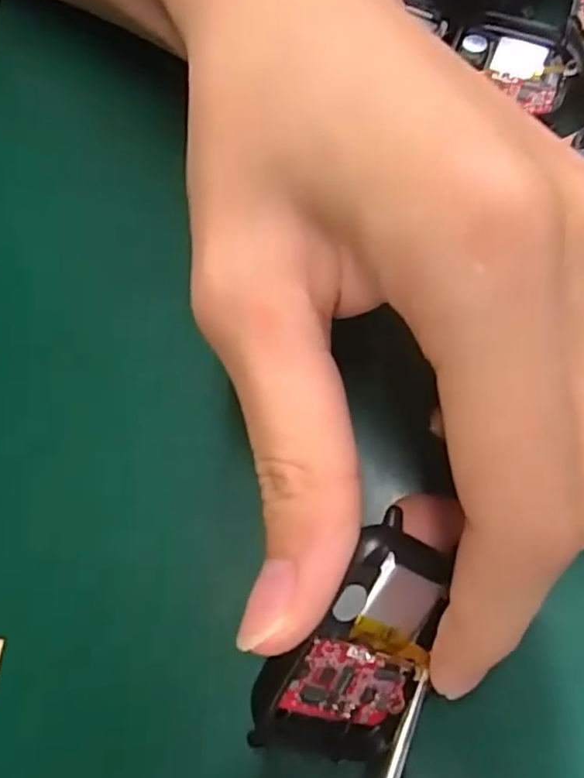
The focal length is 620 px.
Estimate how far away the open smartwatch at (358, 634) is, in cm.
12.5
